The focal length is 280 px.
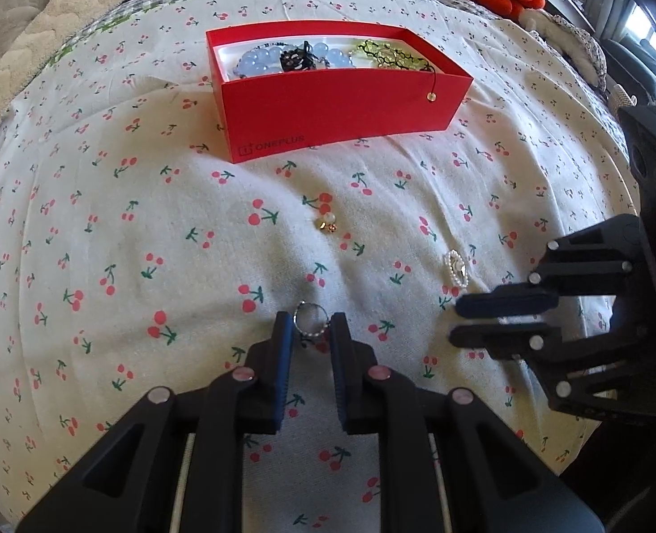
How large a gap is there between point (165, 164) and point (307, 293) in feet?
0.368

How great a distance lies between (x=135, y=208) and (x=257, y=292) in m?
0.088

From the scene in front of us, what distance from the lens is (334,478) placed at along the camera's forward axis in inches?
3.72

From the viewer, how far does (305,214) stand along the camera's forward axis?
14.4 centimetres

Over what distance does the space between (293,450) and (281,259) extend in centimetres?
8.9

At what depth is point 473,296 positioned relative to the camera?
13.5 cm

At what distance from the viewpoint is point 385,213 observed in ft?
0.503

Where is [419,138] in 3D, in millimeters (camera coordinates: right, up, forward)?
(70, 94, 182)

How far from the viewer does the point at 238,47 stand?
141mm

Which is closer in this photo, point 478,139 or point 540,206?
point 540,206

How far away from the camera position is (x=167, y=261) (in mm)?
120

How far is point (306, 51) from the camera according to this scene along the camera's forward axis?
0.133 metres

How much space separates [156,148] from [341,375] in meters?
0.165

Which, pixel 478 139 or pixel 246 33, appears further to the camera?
pixel 478 139

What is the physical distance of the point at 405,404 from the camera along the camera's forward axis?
0.068 m

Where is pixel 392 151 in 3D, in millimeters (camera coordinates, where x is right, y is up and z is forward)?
(45, 76, 170)

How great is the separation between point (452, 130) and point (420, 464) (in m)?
0.236

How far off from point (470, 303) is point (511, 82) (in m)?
0.388

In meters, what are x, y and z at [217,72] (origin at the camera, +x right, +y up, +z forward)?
(-0.056, 0.101, 0.109)

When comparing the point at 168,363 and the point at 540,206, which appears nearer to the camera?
the point at 168,363

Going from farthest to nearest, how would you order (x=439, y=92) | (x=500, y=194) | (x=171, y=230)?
(x=500, y=194) → (x=439, y=92) → (x=171, y=230)

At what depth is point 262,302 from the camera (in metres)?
0.122

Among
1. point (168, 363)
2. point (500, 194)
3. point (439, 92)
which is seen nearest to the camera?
point (168, 363)
